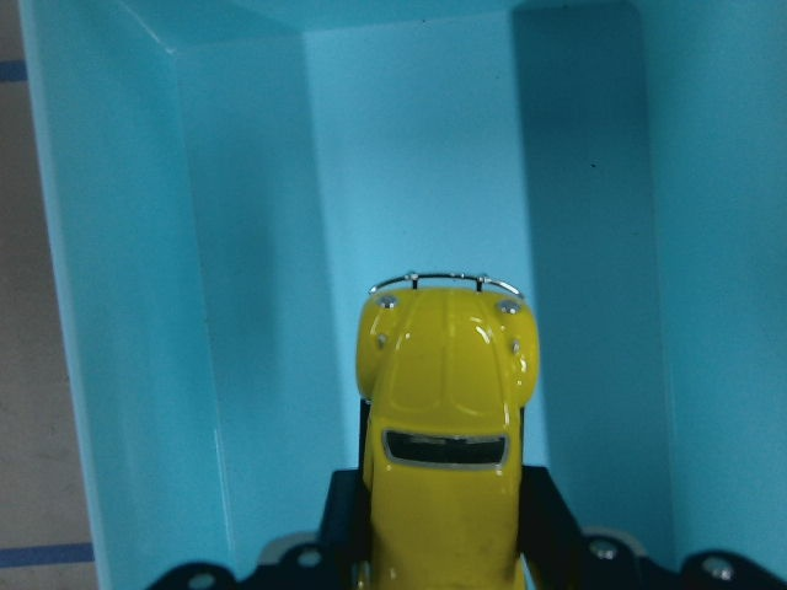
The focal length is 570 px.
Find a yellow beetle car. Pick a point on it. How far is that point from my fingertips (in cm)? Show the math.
Where the fingertips would meet: at (439, 504), depth ≈ 16.0 cm
Yellow beetle car: at (446, 353), depth ≈ 13.4 cm
Forward = object depth - fingertip depth = 13.4 - 16.0 = -2.6 cm
Right of the fingertips ≈ 0.0 cm
Down from the fingertips ≈ -4.5 cm
Total distance = √(forward² + right² + down²) = √((-2.6)² + 0.0² + (-4.5)²) = 5.2 cm
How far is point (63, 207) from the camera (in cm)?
17.2
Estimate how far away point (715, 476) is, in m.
0.235
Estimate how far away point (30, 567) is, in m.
0.268
